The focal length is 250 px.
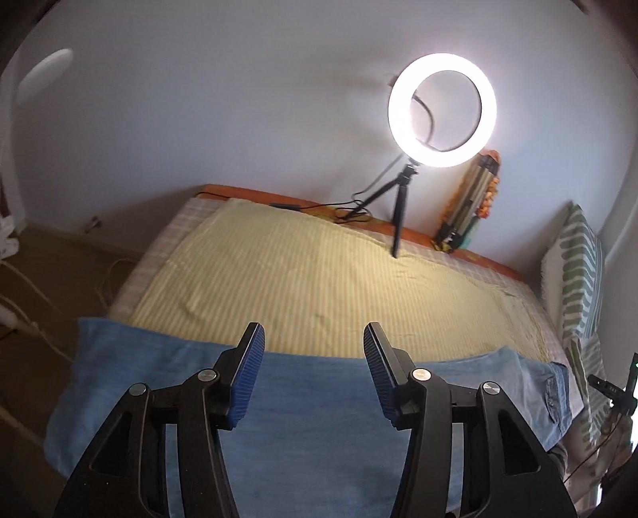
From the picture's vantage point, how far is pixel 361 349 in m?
0.33

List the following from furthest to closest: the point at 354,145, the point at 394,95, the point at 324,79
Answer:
the point at 354,145 → the point at 324,79 → the point at 394,95

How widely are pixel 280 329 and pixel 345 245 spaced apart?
0.25 m

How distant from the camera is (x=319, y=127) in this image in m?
0.50

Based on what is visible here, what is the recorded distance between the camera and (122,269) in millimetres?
687

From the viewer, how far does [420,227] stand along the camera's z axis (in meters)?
0.67

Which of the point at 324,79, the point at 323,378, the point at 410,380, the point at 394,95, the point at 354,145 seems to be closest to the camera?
the point at 410,380

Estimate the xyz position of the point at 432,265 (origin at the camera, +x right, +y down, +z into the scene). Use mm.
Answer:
(284, 2, 552)

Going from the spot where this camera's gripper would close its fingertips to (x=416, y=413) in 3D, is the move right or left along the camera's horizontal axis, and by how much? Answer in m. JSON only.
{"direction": "right", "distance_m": 0.032}

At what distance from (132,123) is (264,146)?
1.286 feet

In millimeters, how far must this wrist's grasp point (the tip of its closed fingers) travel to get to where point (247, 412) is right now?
167

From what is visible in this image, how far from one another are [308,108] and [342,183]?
0.21 meters

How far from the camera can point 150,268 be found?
0.33 meters

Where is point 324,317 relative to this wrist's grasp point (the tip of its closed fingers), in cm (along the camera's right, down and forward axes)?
(1.4, 4.3, 22.3)

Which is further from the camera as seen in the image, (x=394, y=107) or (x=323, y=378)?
(x=394, y=107)

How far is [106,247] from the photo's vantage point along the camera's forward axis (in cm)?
70.3

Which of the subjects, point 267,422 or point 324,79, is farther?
point 324,79

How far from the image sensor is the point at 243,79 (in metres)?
0.41

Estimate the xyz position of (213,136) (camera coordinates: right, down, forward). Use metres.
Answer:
(-0.244, -0.309, 0.500)

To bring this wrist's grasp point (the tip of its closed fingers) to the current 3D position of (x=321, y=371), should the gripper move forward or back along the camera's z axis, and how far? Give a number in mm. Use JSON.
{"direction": "forward", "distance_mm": 145}

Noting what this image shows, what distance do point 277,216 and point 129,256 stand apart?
2.122ft

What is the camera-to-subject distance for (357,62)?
0.39 meters

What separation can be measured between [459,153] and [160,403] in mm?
607

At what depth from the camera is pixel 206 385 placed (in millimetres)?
67

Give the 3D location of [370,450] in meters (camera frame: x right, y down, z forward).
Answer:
(0.061, 0.204, 0.209)

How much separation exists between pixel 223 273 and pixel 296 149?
0.34m
